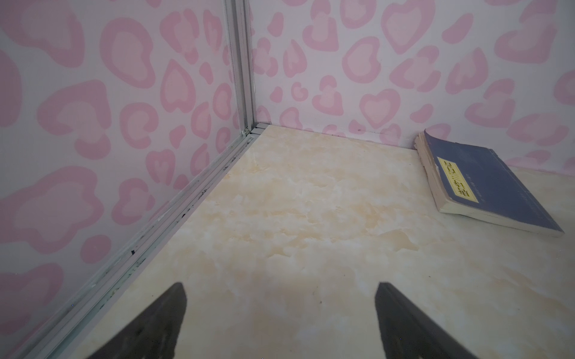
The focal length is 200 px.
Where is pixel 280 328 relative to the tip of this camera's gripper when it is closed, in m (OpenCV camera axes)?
(0.000, 0.073, 0.084)

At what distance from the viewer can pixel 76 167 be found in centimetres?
22.1

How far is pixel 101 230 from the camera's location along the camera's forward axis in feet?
0.849

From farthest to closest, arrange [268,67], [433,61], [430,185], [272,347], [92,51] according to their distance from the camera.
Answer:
[268,67]
[433,61]
[430,185]
[92,51]
[272,347]

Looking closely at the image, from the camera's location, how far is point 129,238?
0.974ft

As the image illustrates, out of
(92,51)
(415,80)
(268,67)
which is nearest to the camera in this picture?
(92,51)

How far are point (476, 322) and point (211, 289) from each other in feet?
0.811

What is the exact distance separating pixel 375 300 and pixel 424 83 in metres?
0.402

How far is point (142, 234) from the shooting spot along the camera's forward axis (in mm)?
296

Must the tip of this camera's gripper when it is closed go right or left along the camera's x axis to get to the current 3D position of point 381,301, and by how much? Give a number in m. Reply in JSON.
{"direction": "right", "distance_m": 0.046}

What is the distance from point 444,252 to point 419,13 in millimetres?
336

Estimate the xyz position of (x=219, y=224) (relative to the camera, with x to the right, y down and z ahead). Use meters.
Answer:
(-0.080, 0.055, 0.263)

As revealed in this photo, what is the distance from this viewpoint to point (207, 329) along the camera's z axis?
0.178m

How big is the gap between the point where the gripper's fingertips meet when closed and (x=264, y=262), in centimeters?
13.6

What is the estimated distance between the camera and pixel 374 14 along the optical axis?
1.095 feet

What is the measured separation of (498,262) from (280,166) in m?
0.298

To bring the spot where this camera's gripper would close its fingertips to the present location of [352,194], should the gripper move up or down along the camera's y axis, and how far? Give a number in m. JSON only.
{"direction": "up", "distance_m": 0.029}

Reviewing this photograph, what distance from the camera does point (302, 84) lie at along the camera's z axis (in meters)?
0.438

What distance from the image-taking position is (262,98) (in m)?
0.488

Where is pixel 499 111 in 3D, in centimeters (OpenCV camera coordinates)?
(37.6, -10.9, 34.5)

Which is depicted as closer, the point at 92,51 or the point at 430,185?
the point at 92,51

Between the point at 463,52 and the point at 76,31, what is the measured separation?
51.5cm

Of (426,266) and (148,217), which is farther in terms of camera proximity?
(148,217)

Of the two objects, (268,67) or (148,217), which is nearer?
(148,217)

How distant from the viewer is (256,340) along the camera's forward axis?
0.566ft

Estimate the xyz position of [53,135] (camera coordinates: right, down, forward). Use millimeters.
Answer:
(-226, -41, 199)

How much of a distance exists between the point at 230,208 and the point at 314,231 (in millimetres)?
120
